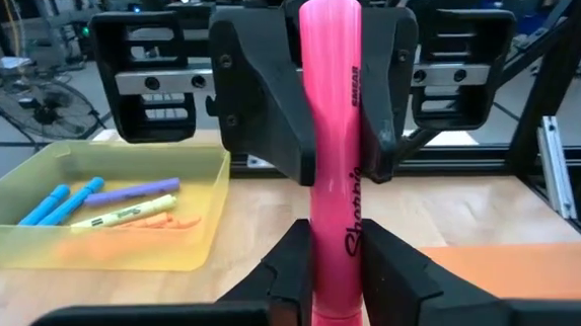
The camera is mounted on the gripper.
How far is the surface at (x=319, y=147) located from the surface at (x=454, y=9) (centimetres)? about 12.1 cm
Camera-to-surface at (x=213, y=225) range (centimetres)? about 38.9 cm
Looking at this photo, what's the depth of the surface at (x=509, y=63) (centimetres)? about 44.4 cm
What is the distance between the camera and the surface at (x=339, y=96) (centimetres)? about 9.2 cm
Could you figure out which of the surface at (x=319, y=147) and the surface at (x=162, y=79) is farther away? the surface at (x=162, y=79)
The surface at (x=162, y=79) and the surface at (x=213, y=225): distance (centimetres)? about 26.6 cm
i need the depth for the surface at (x=121, y=189)
I need it in centimetres. about 46.0 cm
In the actual world, the surface at (x=339, y=96) is how far from the surface at (x=509, y=63) (centimetres)? about 47.0 cm
